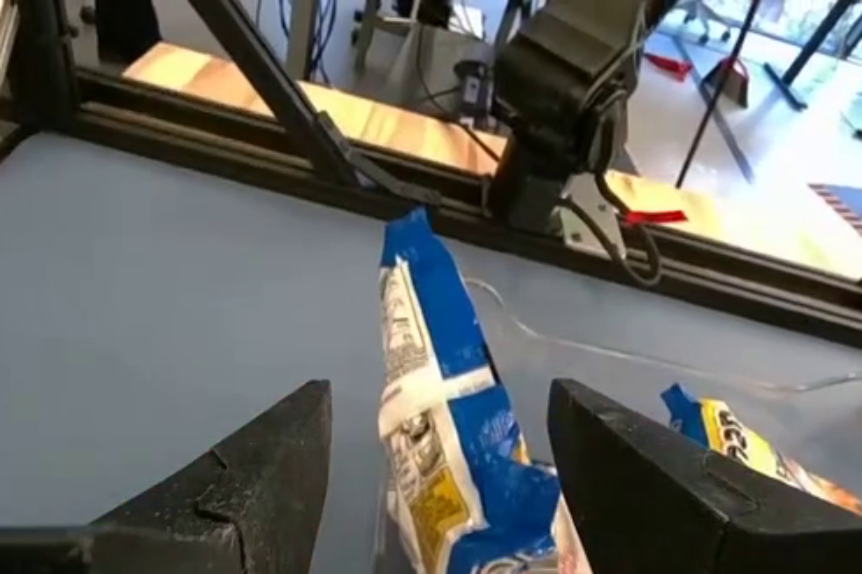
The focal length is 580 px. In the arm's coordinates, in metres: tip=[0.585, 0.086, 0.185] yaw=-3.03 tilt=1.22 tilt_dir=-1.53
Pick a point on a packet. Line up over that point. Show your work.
Packet: at (471, 494)
Spot straight below the gripper: (411, 513)
Offset right in the picture ≈ 0.011 m
Offset up in the picture ≈ 0.000 m
Picture right, in the arm's axes = (cos(yaw), sin(yaw)) = (cos(-3.03), sin(-3.03)) = (-0.994, -0.111)
Picture up, in the arm's axes = (-sin(yaw), cos(yaw)) = (0.111, -0.994)
Move = offset right × picture right + offset up × picture up = 0.011 × (-0.994, -0.111) + 0.000 × (0.111, -0.994) = (-0.011, -0.001) m
Target = tip + move = (0.585, 0.086) + (-0.011, -0.001) = (0.574, 0.085) m
Length of the move = √((-0.011)² + (-0.001)²) = 0.011 m
Lined up before moving (within 0.02 m)? 0.011 < 0.02, so yes
